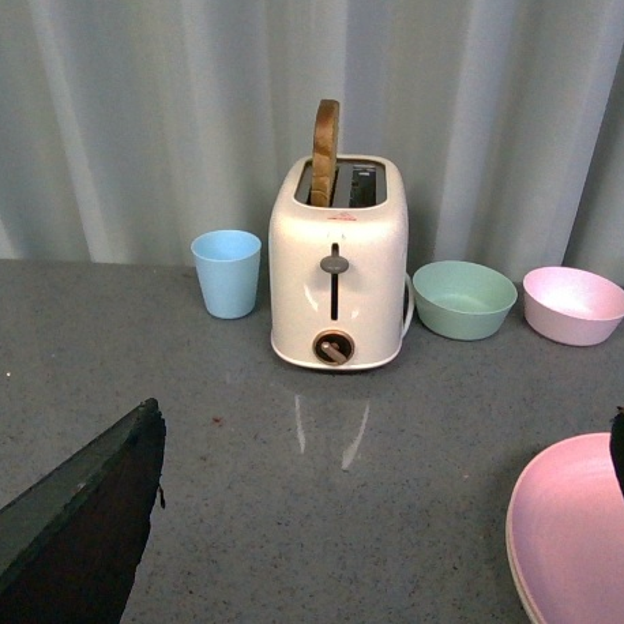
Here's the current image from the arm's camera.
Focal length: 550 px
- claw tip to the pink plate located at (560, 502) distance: 38 centimetres
